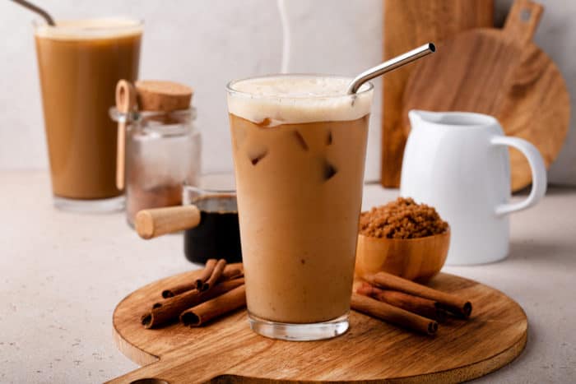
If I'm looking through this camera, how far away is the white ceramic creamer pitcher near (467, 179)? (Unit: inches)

Its depth is about 37.9 inches.

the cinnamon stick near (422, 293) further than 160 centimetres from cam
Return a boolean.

False

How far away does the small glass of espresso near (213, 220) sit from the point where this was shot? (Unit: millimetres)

It's about 952 millimetres away.

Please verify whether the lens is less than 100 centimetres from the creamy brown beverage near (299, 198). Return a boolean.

True

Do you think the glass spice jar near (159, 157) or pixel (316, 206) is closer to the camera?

Closer: pixel (316, 206)

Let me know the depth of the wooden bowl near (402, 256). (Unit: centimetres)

About 89.6 centimetres.

